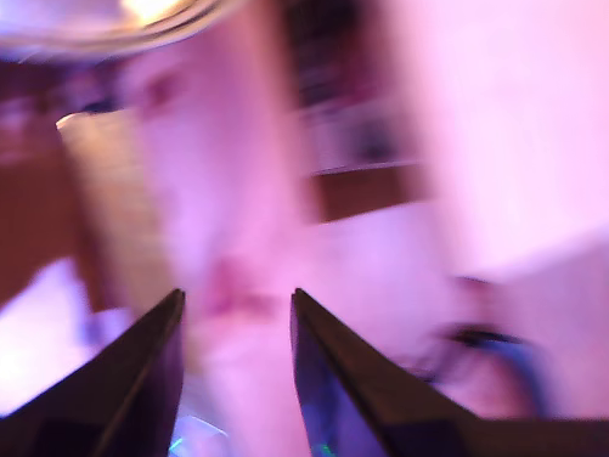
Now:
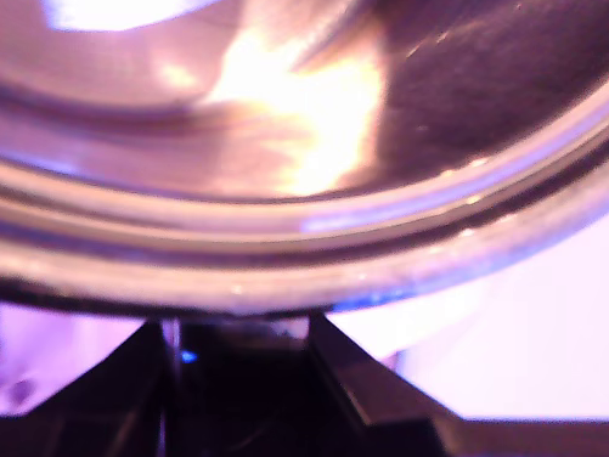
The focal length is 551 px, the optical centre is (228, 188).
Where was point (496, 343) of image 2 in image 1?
out of view
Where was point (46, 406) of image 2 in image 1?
on the gripper
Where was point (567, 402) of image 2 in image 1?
out of view
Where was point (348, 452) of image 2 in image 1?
on the gripper
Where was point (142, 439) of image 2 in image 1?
on the gripper
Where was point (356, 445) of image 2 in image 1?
on the gripper
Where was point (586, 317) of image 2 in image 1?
out of view
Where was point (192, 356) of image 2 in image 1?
moved
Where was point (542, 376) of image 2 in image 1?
out of view
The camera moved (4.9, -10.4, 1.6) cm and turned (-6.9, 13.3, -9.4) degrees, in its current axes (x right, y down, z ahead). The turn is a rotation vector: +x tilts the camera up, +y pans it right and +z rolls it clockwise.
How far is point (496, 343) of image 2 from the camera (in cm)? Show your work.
In image 1: out of view, so can't triangulate
Estimated depth ≈ 54.6 cm
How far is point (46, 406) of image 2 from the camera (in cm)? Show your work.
In image 1: it moves with the camera, so can't triangulate
Estimated depth ≈ 8.2 cm
